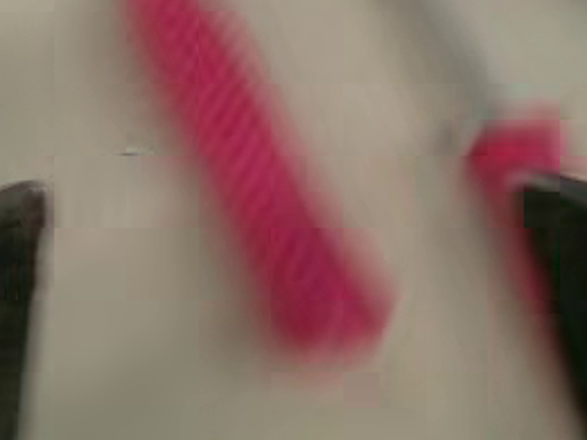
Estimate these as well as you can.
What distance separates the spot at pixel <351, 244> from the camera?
~17.5 centimetres
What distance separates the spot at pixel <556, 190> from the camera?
~9.7 centimetres
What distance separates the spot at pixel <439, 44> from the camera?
~21.4 centimetres
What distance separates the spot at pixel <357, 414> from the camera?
~15.0 centimetres
